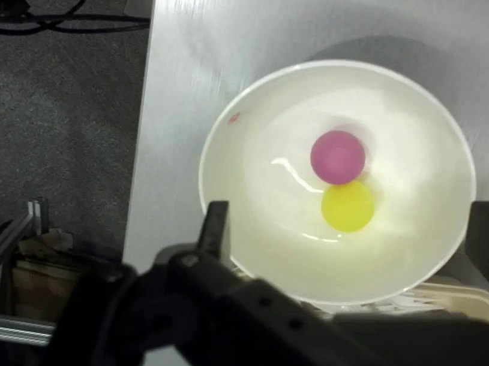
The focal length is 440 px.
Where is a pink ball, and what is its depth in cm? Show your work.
Location: (338, 156)
Opposite edges: (318, 138), (356, 176)
Apparent size = √((356 − 318)² + (176 − 138)²) = 54 px
Physical size ≈ 4.0 cm
Distance from the camera = focal length × physical size ÷ apparent size = 440 × 4.0 ÷ 54 = 32.6 cm
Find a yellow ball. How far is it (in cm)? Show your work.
Location: (348, 199)
Opposite edges: (322, 213), (373, 201)
Apparent size = √((373 − 322)² + (213 − 201)²) = 52 px
Physical size ≈ 4.0 cm
Distance from the camera = focal length × physical size ÷ apparent size = 440 × 4.0 ÷ 52 = 33.8 cm
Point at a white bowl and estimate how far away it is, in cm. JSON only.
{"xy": [335, 268], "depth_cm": 34.0}
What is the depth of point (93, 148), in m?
1.314
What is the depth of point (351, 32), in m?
0.315
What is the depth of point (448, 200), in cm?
29.0
